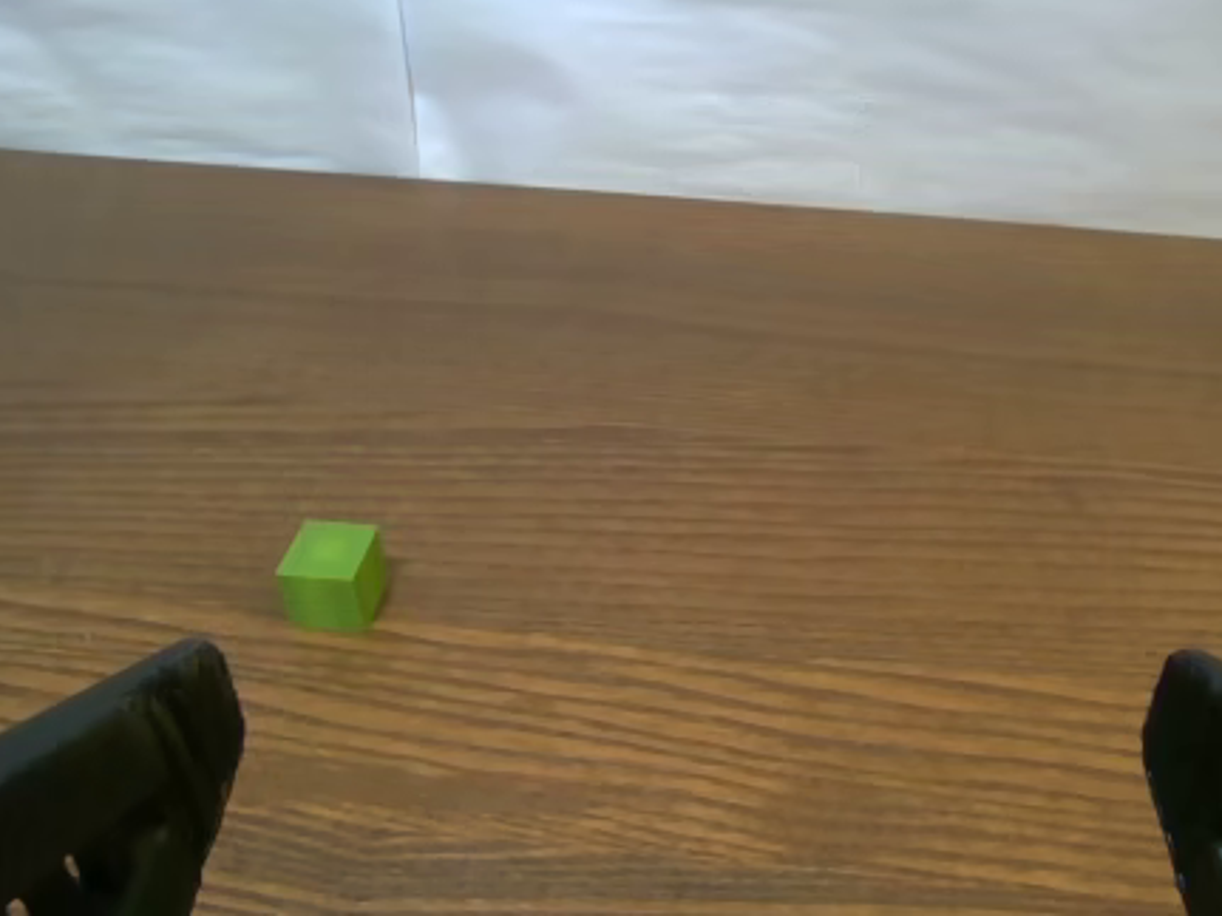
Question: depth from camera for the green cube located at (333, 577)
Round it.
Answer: 31 centimetres

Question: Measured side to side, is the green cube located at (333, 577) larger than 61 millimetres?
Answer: no

